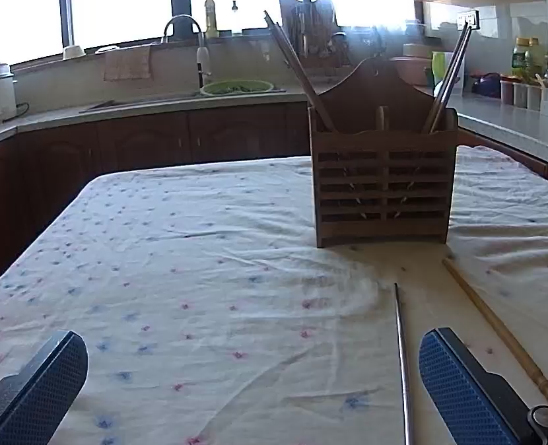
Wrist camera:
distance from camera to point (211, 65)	183 cm.
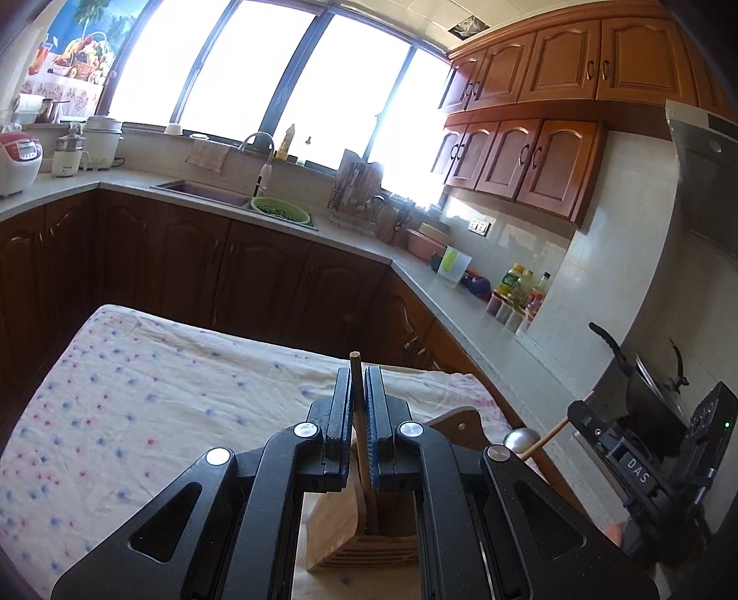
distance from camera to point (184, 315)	116 cm.
